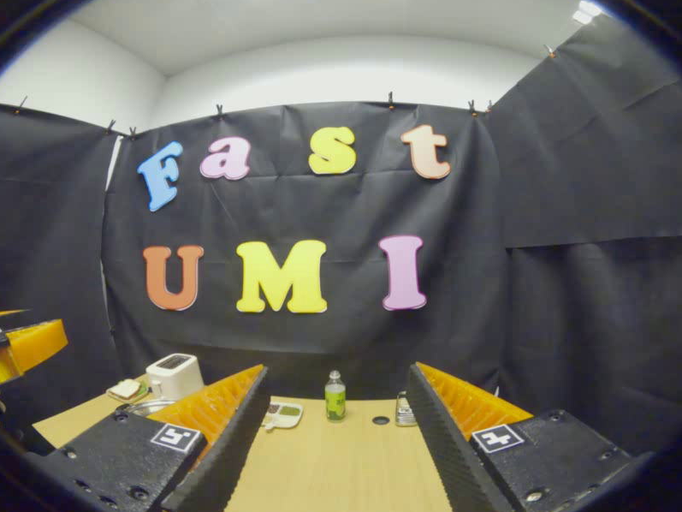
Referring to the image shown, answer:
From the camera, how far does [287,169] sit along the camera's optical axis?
110.2 centimetres

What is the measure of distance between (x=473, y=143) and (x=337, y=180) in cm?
68.4

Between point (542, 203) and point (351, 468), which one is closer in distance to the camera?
point (351, 468)

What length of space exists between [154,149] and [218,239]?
0.698 m

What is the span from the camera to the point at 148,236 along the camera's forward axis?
39.15 inches

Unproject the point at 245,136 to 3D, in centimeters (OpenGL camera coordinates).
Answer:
(-45.2, 64.8, -113.1)

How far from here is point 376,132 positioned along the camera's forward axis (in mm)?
1125

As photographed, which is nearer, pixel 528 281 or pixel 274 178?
pixel 528 281

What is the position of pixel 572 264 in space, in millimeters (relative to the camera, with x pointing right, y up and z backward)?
(762, -26, -662)

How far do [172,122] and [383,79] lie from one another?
4.146ft

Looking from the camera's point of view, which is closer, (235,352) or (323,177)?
(235,352)

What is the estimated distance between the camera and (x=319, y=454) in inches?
21.12

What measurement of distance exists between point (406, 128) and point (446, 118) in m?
0.232

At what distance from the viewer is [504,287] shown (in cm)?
98.7

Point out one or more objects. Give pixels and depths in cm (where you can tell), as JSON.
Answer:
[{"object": "wooden counter", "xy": [335, 488]}, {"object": "green bottle", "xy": [335, 396], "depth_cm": 69.5}, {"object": "white toaster", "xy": [174, 374], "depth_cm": 70.1}, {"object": "small jar", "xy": [405, 409]}]

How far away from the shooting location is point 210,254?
103.6 cm

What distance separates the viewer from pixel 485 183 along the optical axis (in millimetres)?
1053

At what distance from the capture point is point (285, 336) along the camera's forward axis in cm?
99.3
